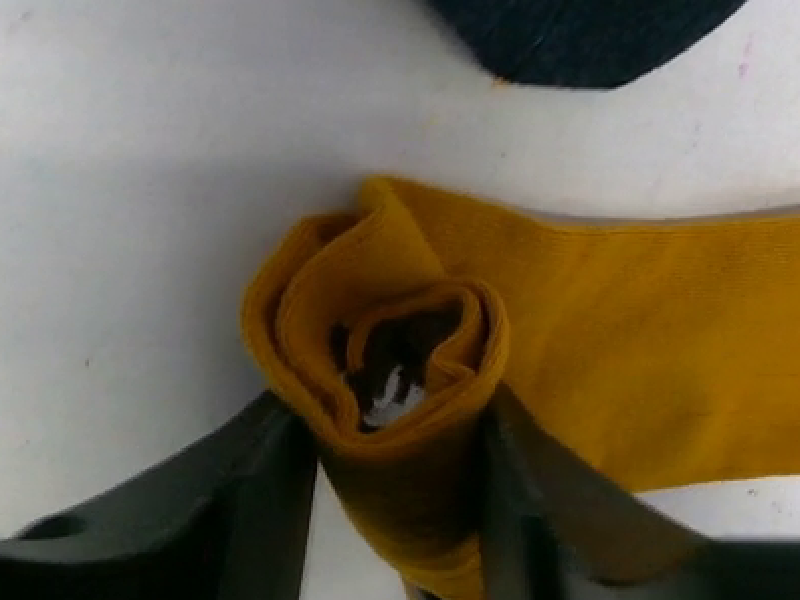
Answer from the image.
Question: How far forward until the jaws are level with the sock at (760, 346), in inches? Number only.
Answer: 1.2

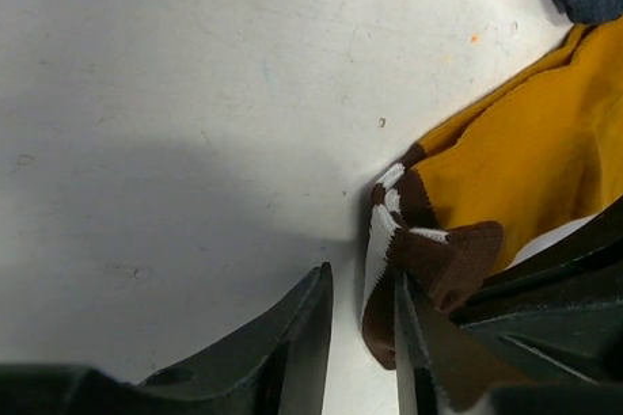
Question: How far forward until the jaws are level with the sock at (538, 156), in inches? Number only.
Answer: 3.1

